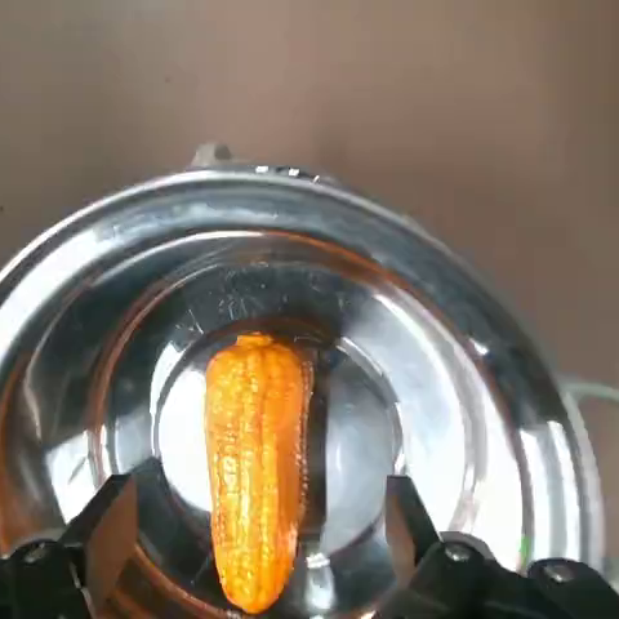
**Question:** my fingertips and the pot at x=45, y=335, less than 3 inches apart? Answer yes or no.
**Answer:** No

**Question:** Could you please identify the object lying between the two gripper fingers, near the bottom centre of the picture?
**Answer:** It is an ear of corn, or a toy version of one.

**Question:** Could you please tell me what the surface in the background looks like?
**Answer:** A plain brown surface

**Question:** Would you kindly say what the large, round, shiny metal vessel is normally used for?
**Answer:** It is normally used for cooking or holding food.

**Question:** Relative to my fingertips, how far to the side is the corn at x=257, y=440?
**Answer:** It's 0.2 inches left.

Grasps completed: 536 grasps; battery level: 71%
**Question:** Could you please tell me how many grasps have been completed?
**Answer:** 536 grasps

